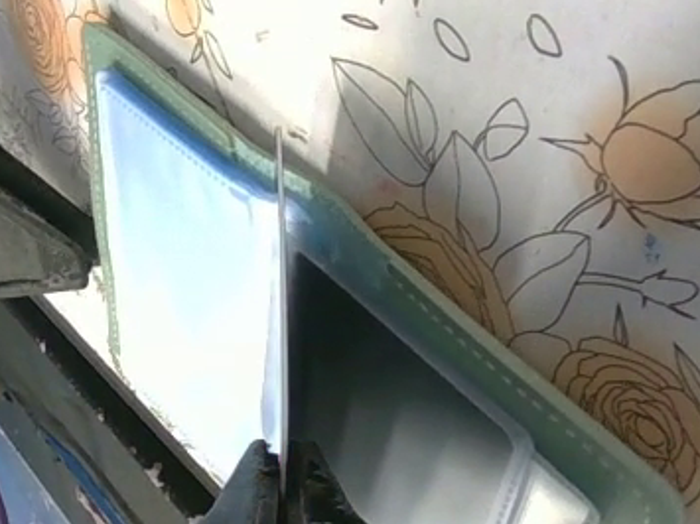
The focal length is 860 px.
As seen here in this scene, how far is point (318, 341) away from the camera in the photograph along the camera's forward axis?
158mm

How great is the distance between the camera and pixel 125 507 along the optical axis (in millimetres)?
336

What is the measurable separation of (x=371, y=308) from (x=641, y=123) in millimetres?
56

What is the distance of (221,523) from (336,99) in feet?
0.24

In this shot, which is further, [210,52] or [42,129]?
[42,129]

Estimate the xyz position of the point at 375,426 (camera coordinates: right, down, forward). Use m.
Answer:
(0.004, 0.030, 0.153)

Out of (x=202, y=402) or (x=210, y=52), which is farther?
(x=202, y=402)

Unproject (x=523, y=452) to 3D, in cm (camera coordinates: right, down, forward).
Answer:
(2.5, 2.8, 12.3)

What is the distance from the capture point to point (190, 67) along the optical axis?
0.583 ft

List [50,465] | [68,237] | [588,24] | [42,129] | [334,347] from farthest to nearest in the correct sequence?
[50,465] → [42,129] → [68,237] → [334,347] → [588,24]

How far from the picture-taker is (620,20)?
0.10 meters

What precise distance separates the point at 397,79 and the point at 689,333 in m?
0.06

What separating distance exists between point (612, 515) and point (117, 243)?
14.0 centimetres

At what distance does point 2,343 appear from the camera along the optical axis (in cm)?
39.1

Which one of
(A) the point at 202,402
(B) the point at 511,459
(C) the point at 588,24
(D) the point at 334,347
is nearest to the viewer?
(C) the point at 588,24

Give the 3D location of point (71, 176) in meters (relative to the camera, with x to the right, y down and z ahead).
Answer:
(-0.082, -0.025, 0.249)

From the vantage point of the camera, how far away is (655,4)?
0.324 ft

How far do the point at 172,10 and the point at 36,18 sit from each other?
0.240 ft

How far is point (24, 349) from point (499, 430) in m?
0.29

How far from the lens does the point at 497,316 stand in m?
0.13

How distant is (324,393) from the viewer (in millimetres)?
161

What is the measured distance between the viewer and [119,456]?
1.030 feet

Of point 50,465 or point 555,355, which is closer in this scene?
point 555,355
